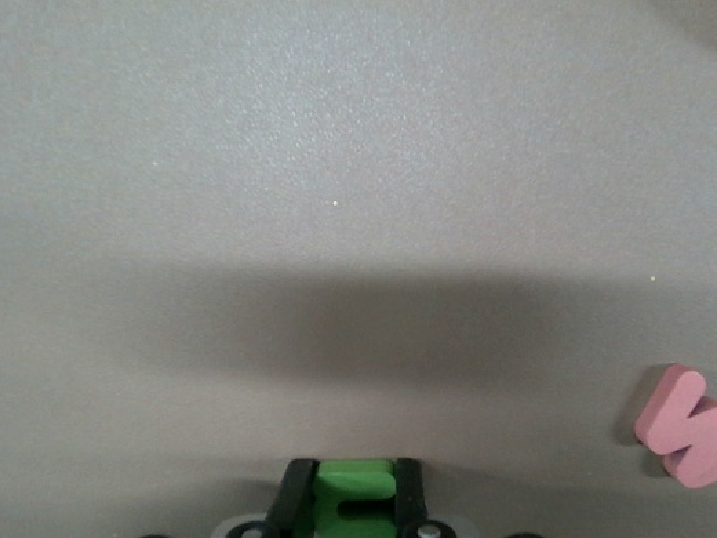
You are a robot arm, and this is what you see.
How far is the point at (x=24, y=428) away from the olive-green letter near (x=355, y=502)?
About 0.098 metres
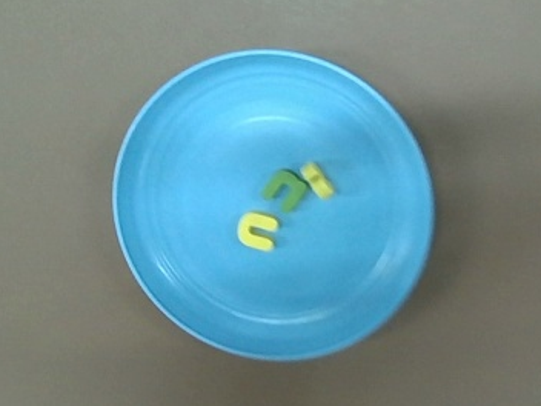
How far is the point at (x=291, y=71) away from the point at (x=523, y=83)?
About 0.138 metres
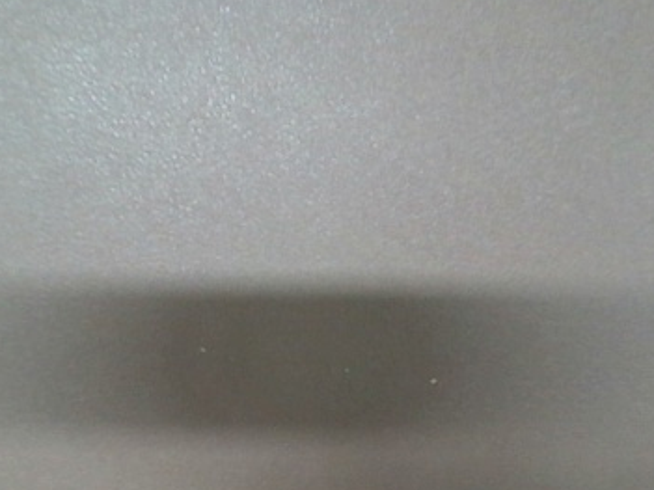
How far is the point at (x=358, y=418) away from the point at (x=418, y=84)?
About 0.070 metres
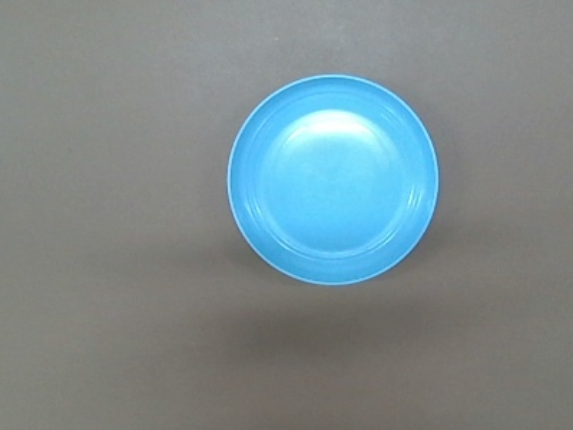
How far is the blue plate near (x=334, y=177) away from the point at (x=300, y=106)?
About 0.074 metres
